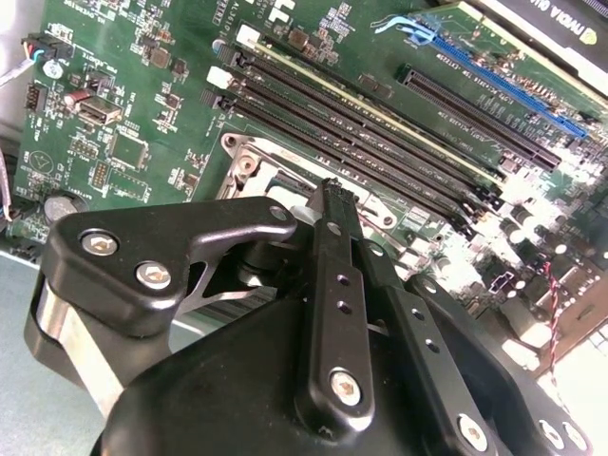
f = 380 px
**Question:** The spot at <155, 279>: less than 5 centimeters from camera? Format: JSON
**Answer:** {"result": false}

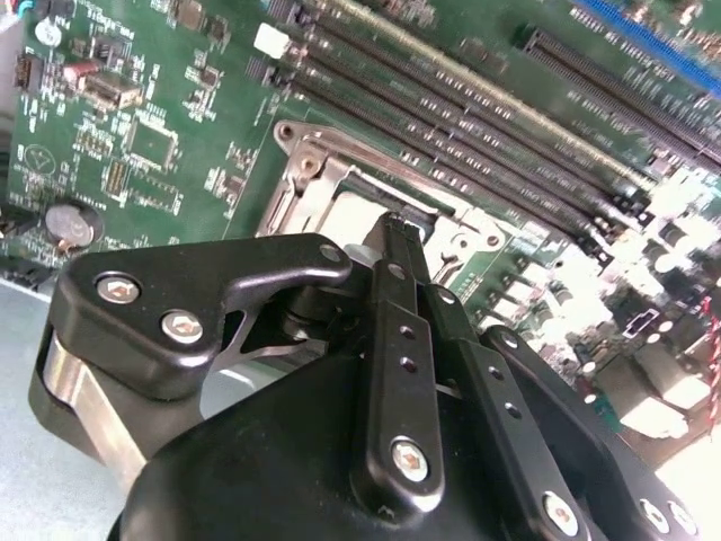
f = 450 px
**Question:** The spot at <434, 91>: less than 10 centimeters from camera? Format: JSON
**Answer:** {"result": false}

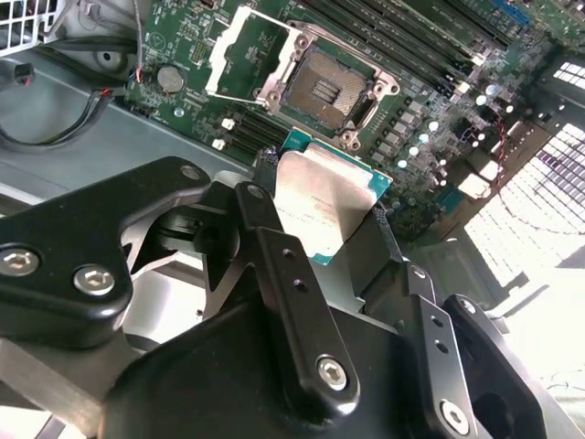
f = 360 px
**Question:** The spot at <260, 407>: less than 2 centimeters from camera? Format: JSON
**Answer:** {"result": false}

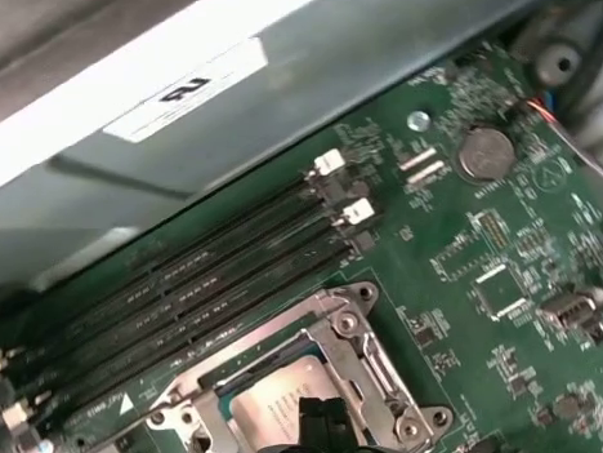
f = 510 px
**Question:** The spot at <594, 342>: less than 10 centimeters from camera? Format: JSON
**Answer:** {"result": false}

